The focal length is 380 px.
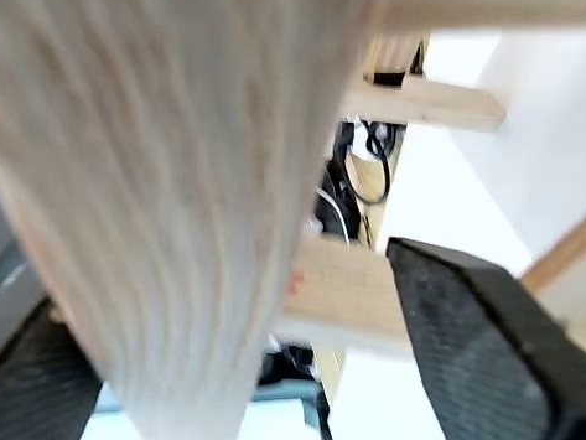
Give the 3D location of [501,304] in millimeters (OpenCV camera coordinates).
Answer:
(35, 14, 67)

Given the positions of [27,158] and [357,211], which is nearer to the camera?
[27,158]

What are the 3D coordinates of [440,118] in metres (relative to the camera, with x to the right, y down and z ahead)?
(0.100, -0.069, 0.268)

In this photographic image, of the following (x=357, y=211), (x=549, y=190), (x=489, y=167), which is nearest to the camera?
(x=549, y=190)

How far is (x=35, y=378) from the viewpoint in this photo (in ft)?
0.190

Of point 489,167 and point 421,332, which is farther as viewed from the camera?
point 489,167

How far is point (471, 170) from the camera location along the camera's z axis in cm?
33.2

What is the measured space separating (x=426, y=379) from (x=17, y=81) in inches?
3.55

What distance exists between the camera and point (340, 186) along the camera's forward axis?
602mm

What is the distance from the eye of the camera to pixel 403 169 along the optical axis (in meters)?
0.444

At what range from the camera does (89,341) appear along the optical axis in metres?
0.063

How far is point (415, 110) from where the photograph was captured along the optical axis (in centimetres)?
25.7

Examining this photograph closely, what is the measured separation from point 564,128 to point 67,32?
0.944 feet

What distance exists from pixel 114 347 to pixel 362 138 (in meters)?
0.492

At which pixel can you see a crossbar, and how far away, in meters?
(425, 103), 0.259 meters

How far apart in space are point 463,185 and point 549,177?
0.083 m

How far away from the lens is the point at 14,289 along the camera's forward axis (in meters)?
0.063

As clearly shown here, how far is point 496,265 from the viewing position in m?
0.077
